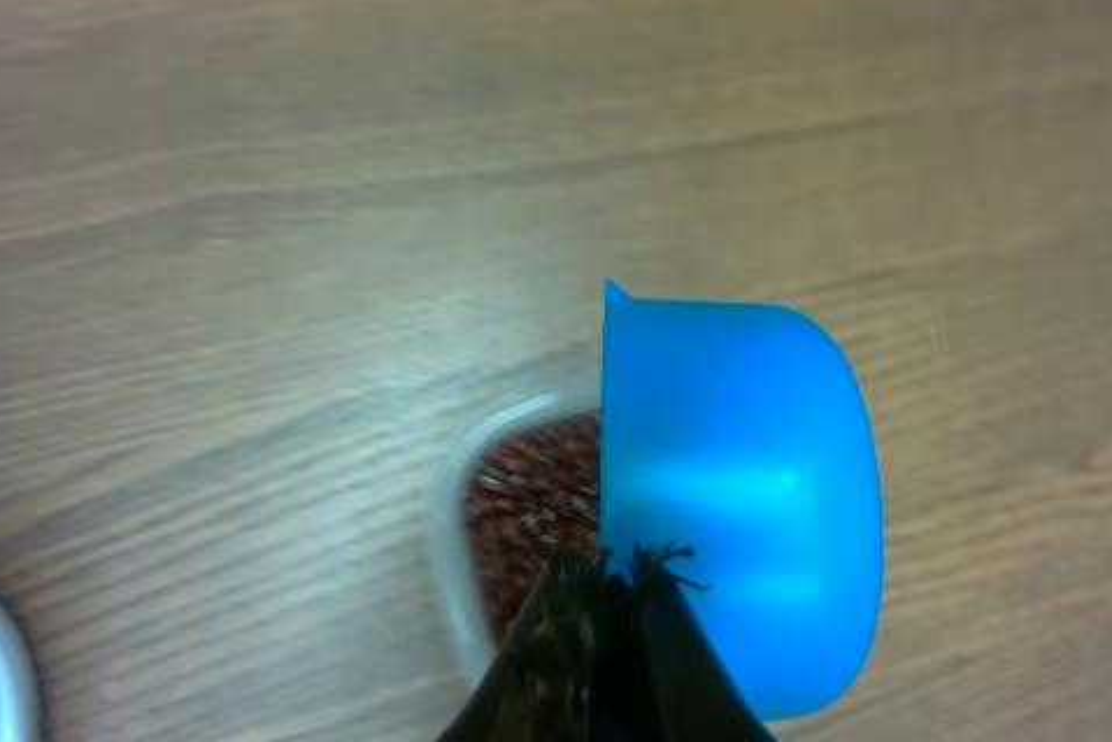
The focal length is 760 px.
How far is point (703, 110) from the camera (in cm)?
38.8
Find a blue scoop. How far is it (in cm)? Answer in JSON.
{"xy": [738, 447], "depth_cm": 11.4}
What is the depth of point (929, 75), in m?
0.423
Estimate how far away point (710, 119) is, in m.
0.388
